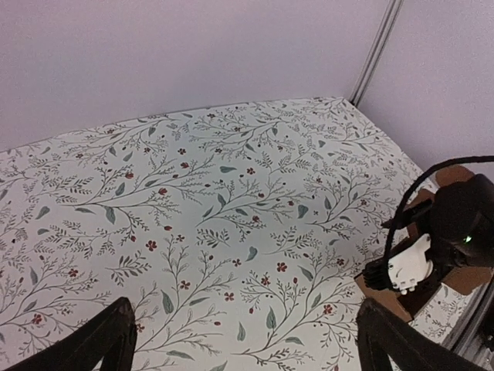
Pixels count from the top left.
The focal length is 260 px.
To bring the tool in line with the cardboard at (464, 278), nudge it right.
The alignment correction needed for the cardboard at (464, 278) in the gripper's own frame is 34.0 cm to the right and 17.2 cm down.
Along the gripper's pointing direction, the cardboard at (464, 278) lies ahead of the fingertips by 14.1 cm.
